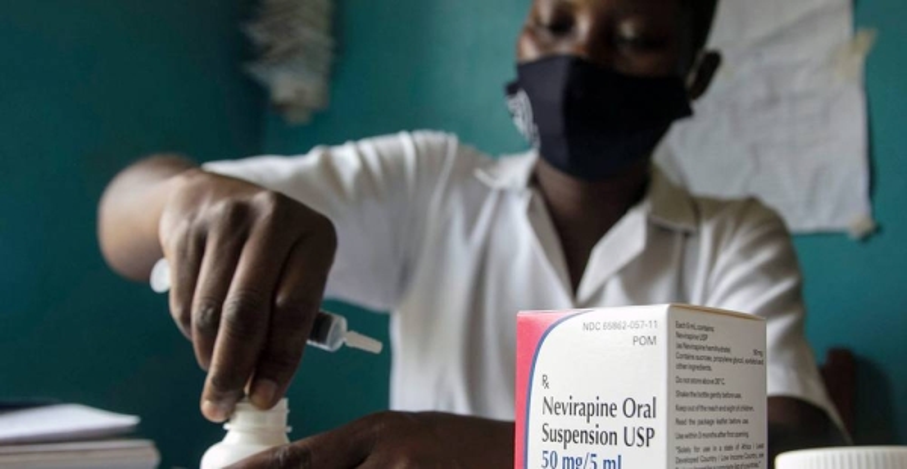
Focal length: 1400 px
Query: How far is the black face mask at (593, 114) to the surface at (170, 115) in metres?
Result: 0.57
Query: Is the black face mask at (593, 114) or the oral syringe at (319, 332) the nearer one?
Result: oral syringe
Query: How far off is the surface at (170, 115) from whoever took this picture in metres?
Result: 1.42
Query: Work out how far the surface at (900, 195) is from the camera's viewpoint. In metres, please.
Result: 1.17
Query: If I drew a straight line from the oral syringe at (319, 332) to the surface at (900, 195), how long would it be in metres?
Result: 0.63
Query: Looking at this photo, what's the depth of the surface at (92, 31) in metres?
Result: 1.32
